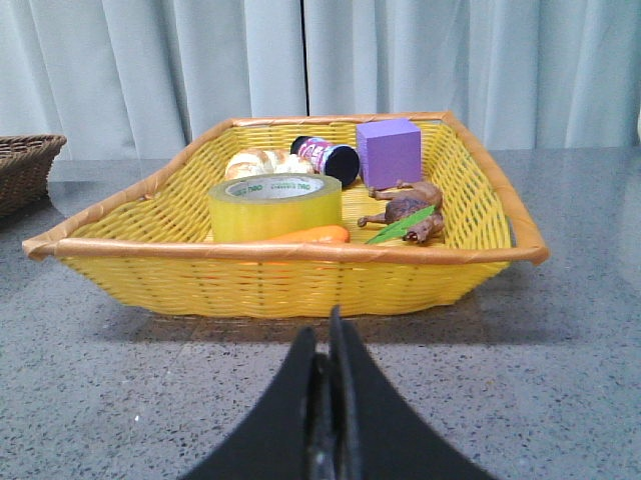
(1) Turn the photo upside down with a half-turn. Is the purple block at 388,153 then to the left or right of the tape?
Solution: left
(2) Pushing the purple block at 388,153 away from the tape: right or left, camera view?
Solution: right
